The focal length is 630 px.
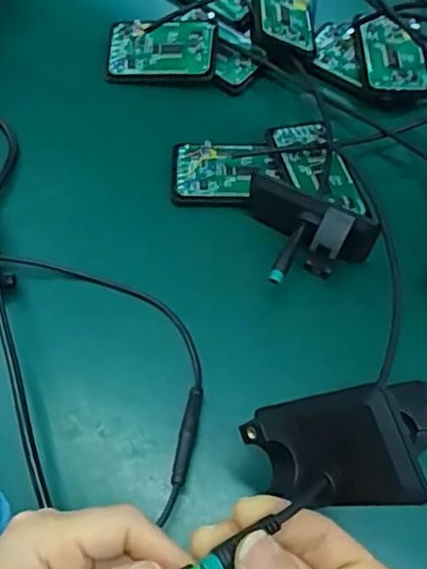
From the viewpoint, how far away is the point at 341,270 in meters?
0.401

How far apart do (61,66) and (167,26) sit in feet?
0.286

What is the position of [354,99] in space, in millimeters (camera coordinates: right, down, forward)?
(98, -130, 450)

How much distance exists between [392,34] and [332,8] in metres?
0.073

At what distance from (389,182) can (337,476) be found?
0.790 ft

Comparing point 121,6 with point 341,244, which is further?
point 121,6

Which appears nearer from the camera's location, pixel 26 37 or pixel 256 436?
pixel 256 436

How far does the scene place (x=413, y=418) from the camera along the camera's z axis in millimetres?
347

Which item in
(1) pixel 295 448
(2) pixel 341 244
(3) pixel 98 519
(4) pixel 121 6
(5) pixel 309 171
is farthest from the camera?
(4) pixel 121 6

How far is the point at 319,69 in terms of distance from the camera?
1.506ft

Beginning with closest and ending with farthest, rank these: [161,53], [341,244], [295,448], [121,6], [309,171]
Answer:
[295,448], [341,244], [309,171], [161,53], [121,6]

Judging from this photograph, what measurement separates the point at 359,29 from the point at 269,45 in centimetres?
6.5

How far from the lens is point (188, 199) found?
1.365ft

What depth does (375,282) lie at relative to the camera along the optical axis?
1.301 feet

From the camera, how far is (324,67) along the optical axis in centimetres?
46.9

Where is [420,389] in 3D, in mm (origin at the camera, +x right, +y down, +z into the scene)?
(116, 59, 358)

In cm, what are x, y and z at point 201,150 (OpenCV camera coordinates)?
(-0.8, -8.9, 42.1)

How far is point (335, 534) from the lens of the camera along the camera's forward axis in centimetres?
25.1

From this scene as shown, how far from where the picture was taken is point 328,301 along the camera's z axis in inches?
15.55

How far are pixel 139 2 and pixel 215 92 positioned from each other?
12.2cm

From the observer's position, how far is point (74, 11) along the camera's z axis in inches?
20.00

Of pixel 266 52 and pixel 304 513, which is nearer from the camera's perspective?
pixel 304 513

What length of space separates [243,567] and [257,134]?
30.6cm
